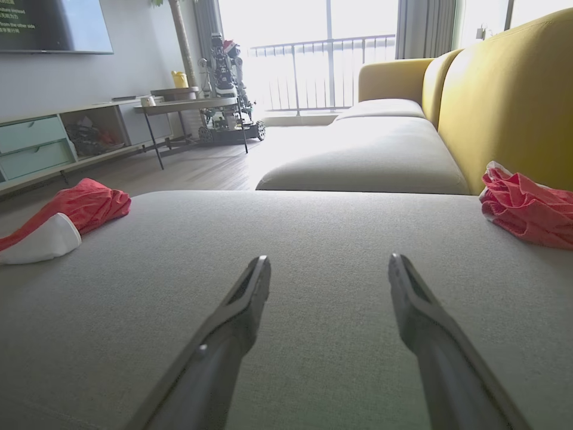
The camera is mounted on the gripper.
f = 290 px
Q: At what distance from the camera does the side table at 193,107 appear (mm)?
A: Roughly 2517 millimeters from the viewpoint.
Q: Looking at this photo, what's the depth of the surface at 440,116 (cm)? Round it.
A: It's roughly 147 centimeters from the lens.
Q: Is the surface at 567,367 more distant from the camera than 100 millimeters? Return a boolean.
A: true
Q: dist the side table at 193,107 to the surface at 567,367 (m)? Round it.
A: Close to 2.69 meters.
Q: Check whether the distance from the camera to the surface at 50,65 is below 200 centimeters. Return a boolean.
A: false
